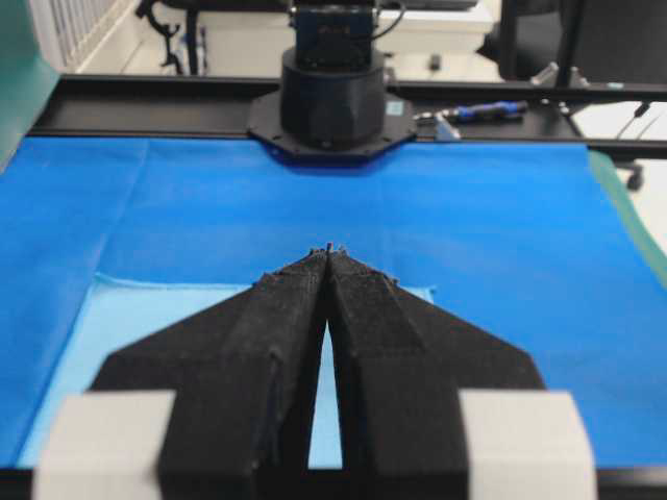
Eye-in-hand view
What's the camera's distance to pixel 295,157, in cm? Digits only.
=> 75.2
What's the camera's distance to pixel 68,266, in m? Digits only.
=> 0.602
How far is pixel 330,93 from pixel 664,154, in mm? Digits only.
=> 417
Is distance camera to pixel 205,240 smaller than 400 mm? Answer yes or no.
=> No.
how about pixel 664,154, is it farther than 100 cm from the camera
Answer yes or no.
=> No.
